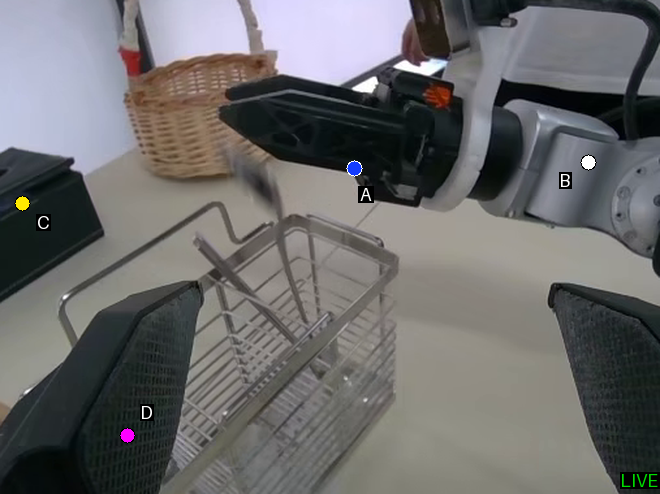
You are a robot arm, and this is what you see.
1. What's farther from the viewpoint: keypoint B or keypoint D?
Keypoint B
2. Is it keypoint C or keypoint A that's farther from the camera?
Keypoint C
